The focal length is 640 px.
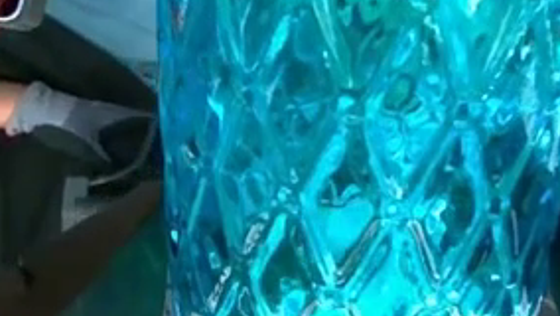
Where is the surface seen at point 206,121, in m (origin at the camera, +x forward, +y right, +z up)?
(0.083, -0.009, 0.005)

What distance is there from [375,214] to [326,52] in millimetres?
22

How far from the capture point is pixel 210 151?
0.084m

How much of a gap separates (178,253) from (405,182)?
0.119ft

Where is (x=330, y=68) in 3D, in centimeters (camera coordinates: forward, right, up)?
(7.4, 0.6, 1.1)

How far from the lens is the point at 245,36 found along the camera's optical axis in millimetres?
75

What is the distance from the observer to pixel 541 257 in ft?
0.297

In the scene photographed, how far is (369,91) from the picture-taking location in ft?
0.244

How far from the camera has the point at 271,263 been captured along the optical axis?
8.6 centimetres

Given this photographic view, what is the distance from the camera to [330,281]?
0.085 m

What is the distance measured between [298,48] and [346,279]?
0.102 feet

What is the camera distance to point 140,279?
9.2 centimetres

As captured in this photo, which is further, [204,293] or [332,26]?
[204,293]

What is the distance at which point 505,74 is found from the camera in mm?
75

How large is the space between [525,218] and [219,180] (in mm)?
41

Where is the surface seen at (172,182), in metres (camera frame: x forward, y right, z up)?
(0.093, -0.015, -0.003)

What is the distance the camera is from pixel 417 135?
7.7cm
